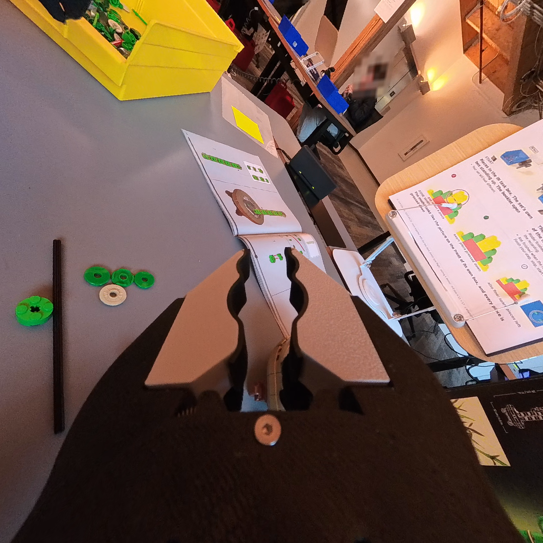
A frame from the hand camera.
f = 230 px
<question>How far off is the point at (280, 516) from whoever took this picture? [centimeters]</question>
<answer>I'd estimate 3.9 cm.</answer>
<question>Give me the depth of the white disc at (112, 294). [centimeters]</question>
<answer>17.8 cm from the camera.</answer>
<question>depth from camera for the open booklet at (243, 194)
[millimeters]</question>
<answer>Close to 373 mm.</answer>
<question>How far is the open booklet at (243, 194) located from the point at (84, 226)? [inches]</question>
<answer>That's roughly 9.2 in.</answer>
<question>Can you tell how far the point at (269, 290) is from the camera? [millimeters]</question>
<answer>Depth: 297 mm.</answer>
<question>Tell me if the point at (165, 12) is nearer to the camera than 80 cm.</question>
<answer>Yes.</answer>
